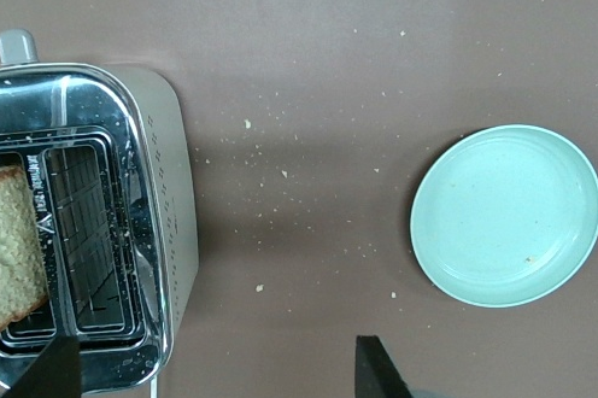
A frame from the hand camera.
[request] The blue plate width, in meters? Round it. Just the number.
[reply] 0.20
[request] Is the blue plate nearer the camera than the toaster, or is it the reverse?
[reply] toaster
